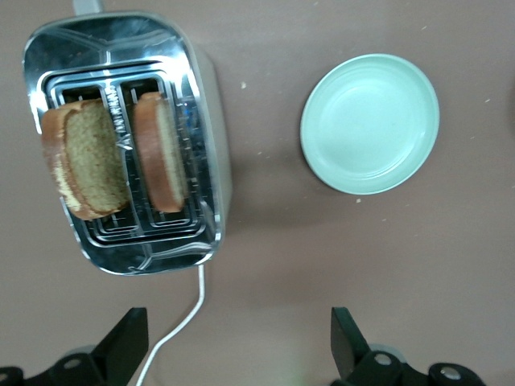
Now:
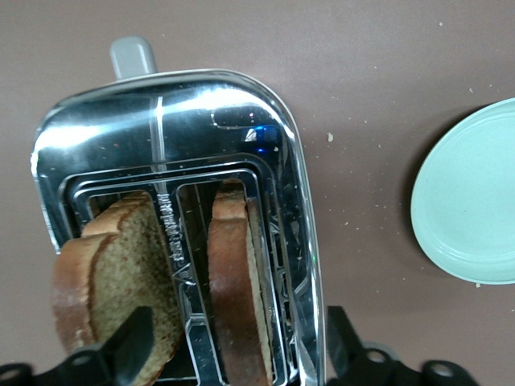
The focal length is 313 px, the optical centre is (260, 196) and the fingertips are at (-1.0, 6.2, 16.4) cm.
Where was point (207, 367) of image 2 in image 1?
[143, 212]
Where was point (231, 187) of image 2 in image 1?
[153, 89]
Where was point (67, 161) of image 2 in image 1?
[46, 64]
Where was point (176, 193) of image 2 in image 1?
[117, 87]
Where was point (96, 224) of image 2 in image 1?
[67, 105]
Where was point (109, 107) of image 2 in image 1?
[73, 30]
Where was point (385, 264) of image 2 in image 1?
[290, 186]
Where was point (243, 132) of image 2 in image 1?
[157, 48]
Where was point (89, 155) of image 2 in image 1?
[61, 60]
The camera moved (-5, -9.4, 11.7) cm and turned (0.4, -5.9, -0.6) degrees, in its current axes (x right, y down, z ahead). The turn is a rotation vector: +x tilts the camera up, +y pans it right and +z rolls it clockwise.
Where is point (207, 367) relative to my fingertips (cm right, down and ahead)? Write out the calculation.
In image 1: (143, 212)
Lens distortion: small
Without the rotation = (143, 212) rotated by (-0.4, 5.9, 0.6) degrees = (178, 213)
Shift in y = 213 - 367 = -154 px
Pixels from centre = 213 - 196 = 17 px
Depth = (focal length · move down - pixels from centre · move ahead) / shift = (313 · (-9.4) - 17 · 11.7) / (-154) = (-2942.2 - 198.9) / (-154) = -3141.1 / (-154) = 20.4 cm
Right of the camera ≈ -3.5 cm
Down from the camera ≈ 11.3 cm
From the fingertips = (right, down, depth) - fingertips = (-3.5, 11.3, 20.4) - (-1.0, 6.2, 16.4) = (-2.5, 5.1, 4.0) cm
Between the fingers? no
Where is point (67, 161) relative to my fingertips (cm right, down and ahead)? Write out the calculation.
In image 1: (46, 64)
Lens distortion: small
Without the rotation = (46, 64) rotated by (-0.4, 5.9, 0.6) degrees = (92, 73)
Shift in y = 73 - 161 = -88 px
Pixels from centre = 73 - 196 = -123 px
Depth = (focal length · move down - pixels from centre · move ahead) / shift = (313 · (-9.4) - (-123) · 11.7) / (-88) = (-2942.2 - (-1439.1)) / (-88) = -1503.1 / (-88) = 17.1 cm
Right of the camera = (x - centre x) · depth / focal length = (67 - 260) · 17.1 / 313 = -10.5 cm
Down from the camera = (y - centre y) · depth / focal length = (161 - 196) · 17.1 / 313 = -1.9 cm
From the fingertips = (right, down, depth) - fingertips = (-10.5, -1.9, 17.1) - (-1.0, 6.2, 16.4) = (-9.5, -8.1, 0.7) cm
Between the fingers? no
